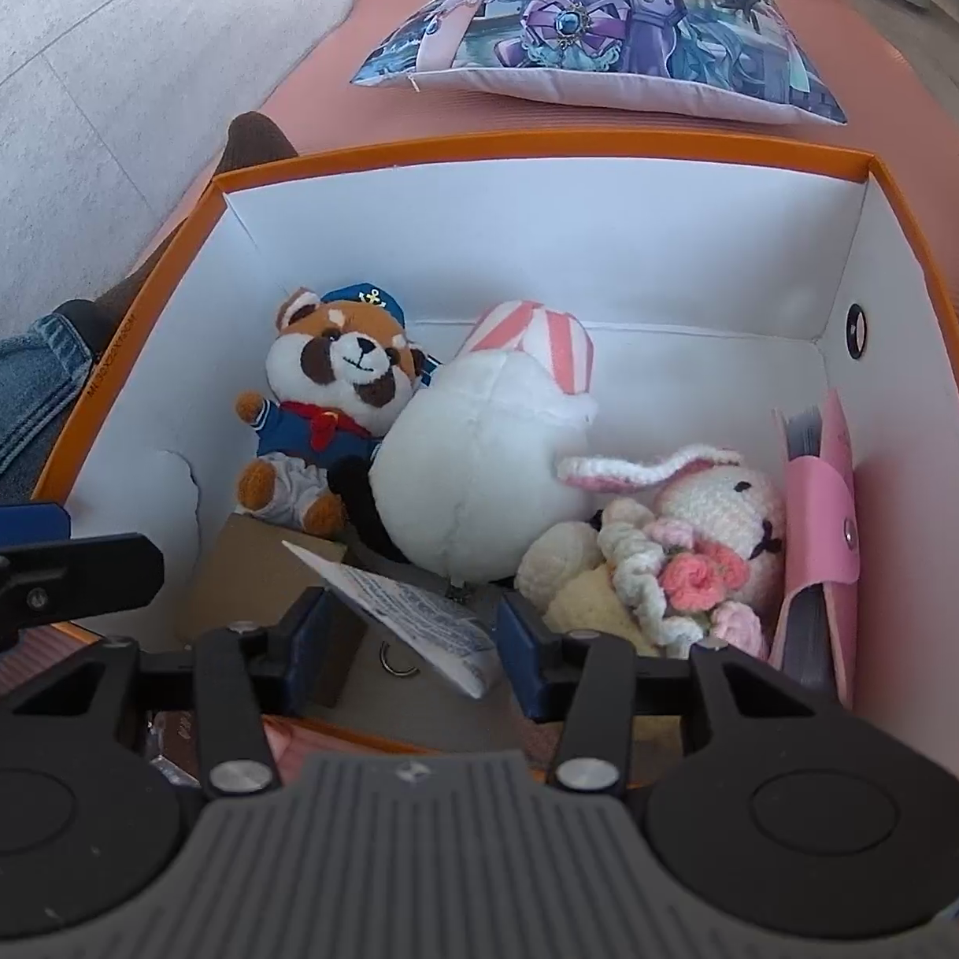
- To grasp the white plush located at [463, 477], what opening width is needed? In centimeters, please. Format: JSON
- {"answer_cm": 6.9}
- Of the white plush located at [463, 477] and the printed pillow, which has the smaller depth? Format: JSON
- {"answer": "white plush"}
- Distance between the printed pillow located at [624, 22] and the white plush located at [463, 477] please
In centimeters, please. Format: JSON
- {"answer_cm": 33.9}
